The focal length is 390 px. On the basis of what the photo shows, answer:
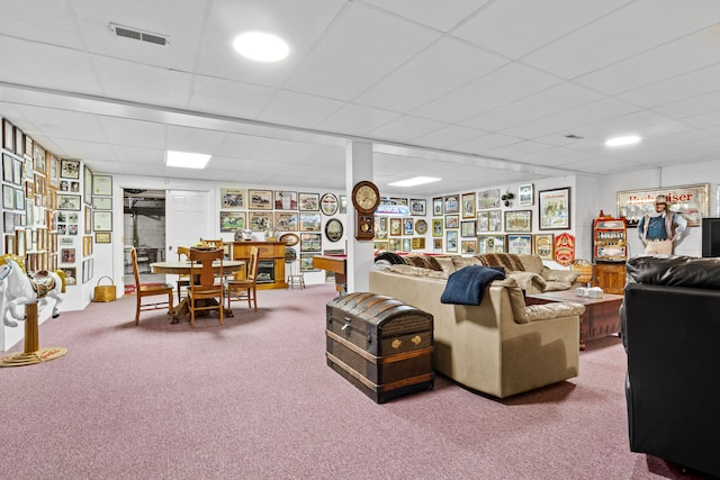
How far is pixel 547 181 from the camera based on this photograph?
8469 millimetres

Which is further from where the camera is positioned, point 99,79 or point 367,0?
point 99,79

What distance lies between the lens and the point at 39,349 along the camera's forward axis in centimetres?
405

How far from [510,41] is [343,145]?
2.94 m

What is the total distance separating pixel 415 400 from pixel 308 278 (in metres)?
7.26

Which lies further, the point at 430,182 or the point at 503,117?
the point at 430,182

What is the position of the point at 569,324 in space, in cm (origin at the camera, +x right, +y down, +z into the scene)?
(170, 68, 317)

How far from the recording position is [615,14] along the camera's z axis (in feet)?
7.57

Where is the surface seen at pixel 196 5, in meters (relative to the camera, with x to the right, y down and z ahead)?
(-0.92, -1.32, 2.20)

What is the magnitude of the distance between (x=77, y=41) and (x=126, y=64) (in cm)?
37

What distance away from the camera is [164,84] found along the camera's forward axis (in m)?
3.32

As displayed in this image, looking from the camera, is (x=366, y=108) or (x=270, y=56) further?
(x=366, y=108)

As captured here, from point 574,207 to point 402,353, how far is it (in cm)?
658

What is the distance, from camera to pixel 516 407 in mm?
2750

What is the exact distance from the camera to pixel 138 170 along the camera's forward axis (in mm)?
7453

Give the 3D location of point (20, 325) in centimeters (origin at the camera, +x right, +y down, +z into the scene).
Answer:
(-403, 101, 465)

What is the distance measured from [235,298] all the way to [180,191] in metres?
3.05

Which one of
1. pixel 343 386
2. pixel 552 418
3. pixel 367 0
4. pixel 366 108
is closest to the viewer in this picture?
pixel 367 0

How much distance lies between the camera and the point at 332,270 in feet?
23.1

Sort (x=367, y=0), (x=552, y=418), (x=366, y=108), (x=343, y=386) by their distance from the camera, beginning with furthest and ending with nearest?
(x=366, y=108) → (x=343, y=386) → (x=552, y=418) → (x=367, y=0)

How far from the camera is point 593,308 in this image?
425 cm

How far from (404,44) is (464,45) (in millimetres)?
412

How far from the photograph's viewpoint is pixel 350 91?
3516 millimetres
